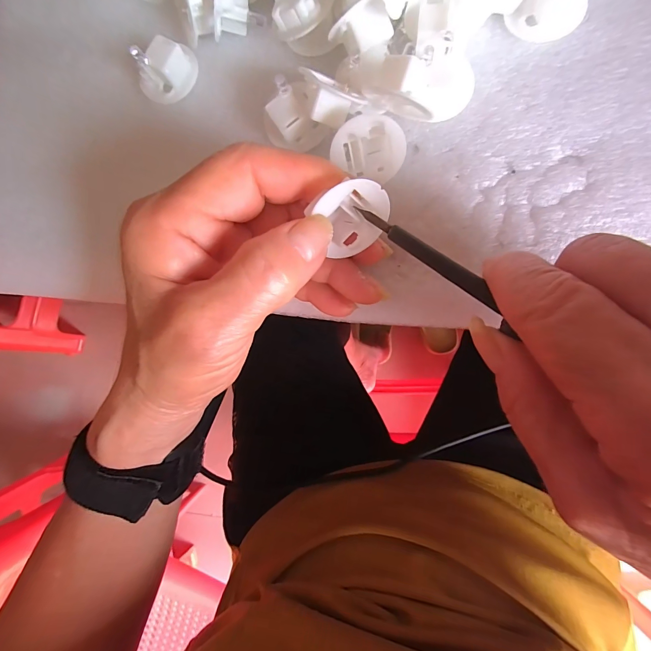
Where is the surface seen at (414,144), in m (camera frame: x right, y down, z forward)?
(0.042, -0.087, 0.166)

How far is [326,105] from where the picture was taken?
0.149 m

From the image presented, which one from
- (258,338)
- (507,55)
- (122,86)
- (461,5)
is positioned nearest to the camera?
(461,5)

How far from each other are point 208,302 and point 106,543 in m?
0.145

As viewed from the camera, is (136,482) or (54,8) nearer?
(136,482)

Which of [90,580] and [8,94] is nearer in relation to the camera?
[90,580]

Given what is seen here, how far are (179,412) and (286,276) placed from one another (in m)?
0.079

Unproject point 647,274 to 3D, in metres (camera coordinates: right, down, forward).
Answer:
(0.080, -0.013, 0.087)

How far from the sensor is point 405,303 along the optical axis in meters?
0.173

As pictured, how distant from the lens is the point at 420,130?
16.5 centimetres

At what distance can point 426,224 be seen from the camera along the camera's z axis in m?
0.163

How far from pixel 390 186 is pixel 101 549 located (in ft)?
0.734

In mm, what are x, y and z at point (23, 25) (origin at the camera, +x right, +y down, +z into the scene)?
(-173, -172, 200)

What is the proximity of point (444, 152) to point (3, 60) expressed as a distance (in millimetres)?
256

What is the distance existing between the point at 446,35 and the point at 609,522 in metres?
0.174

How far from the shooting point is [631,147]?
0.149 meters

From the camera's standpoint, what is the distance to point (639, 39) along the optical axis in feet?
0.490

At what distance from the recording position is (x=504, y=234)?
0.525 ft

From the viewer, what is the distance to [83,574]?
0.562 feet

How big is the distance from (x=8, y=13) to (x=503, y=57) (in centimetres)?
27.3

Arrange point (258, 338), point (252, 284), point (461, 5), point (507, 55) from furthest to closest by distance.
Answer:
point (258, 338) > point (507, 55) > point (461, 5) > point (252, 284)

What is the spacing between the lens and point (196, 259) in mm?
119

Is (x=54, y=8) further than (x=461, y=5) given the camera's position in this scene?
Yes
